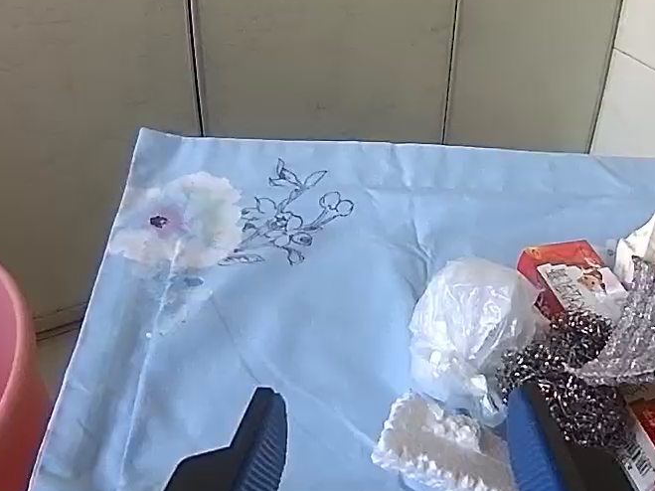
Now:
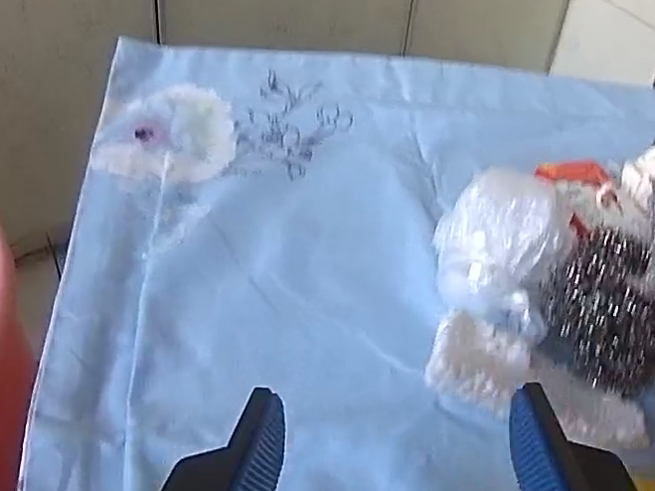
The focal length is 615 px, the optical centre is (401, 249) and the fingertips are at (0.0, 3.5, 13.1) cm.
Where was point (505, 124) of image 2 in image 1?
[505, 207]
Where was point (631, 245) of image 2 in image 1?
[598, 328]
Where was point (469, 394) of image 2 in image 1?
[414, 473]
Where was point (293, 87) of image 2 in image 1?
[300, 176]
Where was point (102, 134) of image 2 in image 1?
[121, 221]
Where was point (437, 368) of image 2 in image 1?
[380, 450]
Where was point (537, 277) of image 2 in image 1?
[494, 363]
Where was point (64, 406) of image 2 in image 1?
[65, 465]
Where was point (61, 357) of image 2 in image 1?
[66, 422]
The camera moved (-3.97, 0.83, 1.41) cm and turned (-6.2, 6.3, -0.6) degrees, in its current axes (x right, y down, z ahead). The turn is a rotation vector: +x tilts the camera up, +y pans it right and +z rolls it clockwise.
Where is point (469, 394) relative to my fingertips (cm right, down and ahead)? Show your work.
Same point in image 1: (414, 473)
Lens distortion: small
Without the rotation = (414, 473) rotated by (6.2, -6.3, 0.6) degrees = (345, 401)
Parallax in x = 345 - 469 = -124 px
Pixels from centre = 345 - 401 = -56 px
Depth = (focal length × move right - pixels from centre × move ahead) / parallax = (615 × (-3.97) - (-56) × 1.41) / (-124) = (-2441.55 - (-78.96)) / (-124) = -2362.59 / (-124) = 19.1 cm
Right of the camera ≈ 2.2 cm
Down from the camera ≈ 4.6 cm
Offset = (right, down, depth) - fingertips = (2.2, 4.6, 19.1) - (0.0, 3.5, 13.1) = (2.2, 1.1, 6.0) cm
Is that point where the fingertips would close? no
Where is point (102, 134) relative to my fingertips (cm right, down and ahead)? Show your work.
Same point in image 1: (121, 221)
Lens distortion: too large to triangulate
Depth by eye ≈ 29.4 cm
Right of the camera ≈ -15.8 cm
Down from the camera ≈ -6.1 cm
Offset = (right, down, depth) - fingertips = (-15.8, -6.1, 29.4) - (0.0, 3.5, 13.1) = (-15.8, -9.6, 16.3) cm
Is that point where the fingertips would close? no
